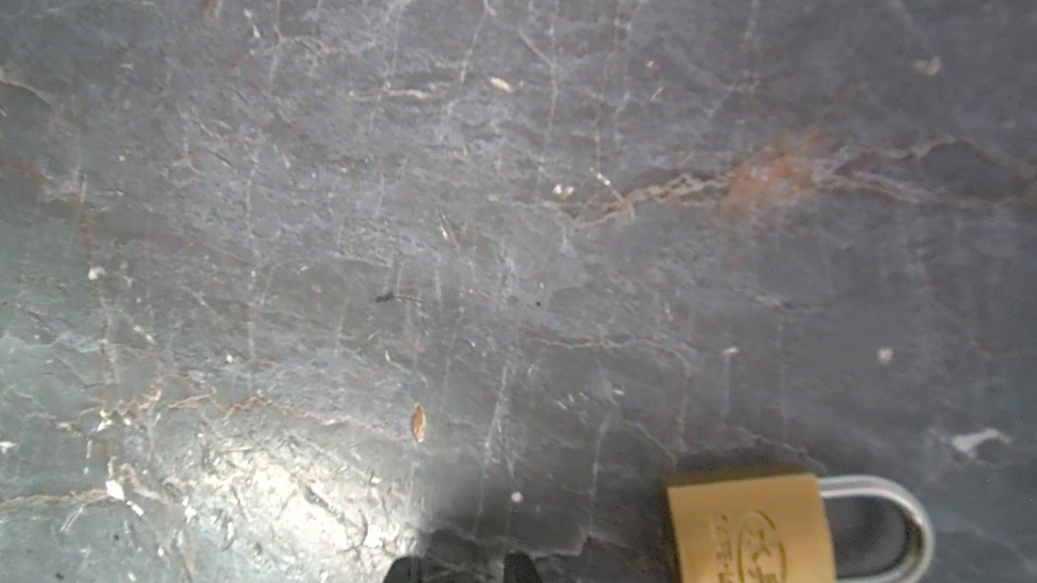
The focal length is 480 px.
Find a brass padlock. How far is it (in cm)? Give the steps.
Location: (753, 540)
Opposite edges: (676, 554), (933, 541)
Apparent span = sqrt((933 - 676)^2 + (554 - 541)^2) = 257 px
Physical span: about 4.4 cm
Depth = focal length * physical span / apparent span = 480 * 4.4 / 257 = 8.2 cm
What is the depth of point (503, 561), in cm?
9.9
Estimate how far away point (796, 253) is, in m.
0.090
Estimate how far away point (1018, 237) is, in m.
0.084
